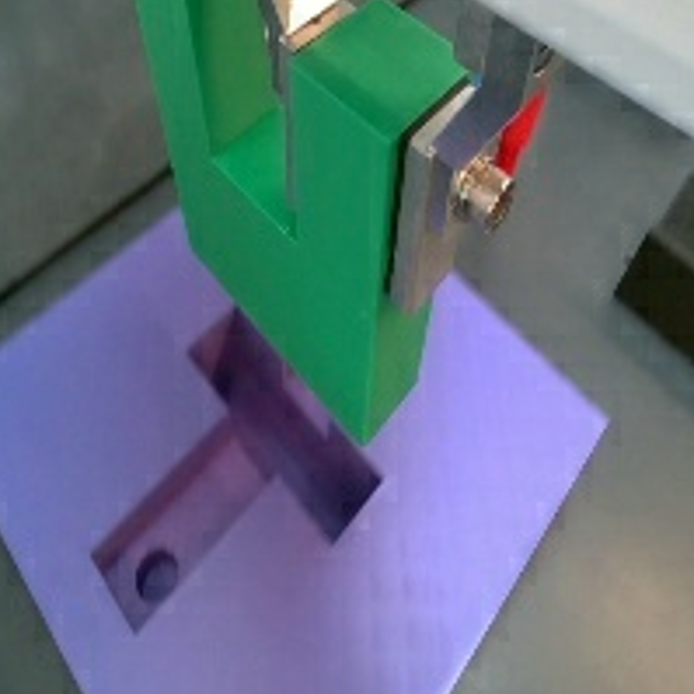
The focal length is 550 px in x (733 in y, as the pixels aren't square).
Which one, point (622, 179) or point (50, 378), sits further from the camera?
point (622, 179)

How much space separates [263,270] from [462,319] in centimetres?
14.1

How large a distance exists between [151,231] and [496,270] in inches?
9.01

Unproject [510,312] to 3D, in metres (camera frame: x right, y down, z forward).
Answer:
(0.109, -0.018, 0.368)

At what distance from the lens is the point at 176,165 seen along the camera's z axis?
19.9cm

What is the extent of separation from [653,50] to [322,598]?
197mm

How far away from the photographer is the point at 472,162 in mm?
109

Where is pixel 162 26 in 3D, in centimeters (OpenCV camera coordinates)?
(-5.4, -7.0, 15.6)

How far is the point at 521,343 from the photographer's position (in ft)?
0.945

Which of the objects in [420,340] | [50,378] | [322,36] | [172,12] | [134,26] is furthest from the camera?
[134,26]

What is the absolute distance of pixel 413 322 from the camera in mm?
168

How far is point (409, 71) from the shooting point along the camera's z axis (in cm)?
11.9

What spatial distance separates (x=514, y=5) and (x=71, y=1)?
367 millimetres

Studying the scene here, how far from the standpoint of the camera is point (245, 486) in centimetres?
26.5

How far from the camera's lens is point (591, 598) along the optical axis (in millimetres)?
288

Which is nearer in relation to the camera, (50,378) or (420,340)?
(420,340)

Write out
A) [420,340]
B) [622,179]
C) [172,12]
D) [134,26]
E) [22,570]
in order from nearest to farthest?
[172,12]
[420,340]
[22,570]
[134,26]
[622,179]

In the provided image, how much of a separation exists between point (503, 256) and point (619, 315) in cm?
8.2

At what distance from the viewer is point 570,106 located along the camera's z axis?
47.1 cm

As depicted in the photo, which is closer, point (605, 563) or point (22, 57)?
point (605, 563)

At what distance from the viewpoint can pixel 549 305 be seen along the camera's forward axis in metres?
0.373

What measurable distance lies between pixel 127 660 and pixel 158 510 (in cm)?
5.4

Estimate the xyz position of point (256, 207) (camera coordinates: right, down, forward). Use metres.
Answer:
(-0.028, -0.032, 0.167)
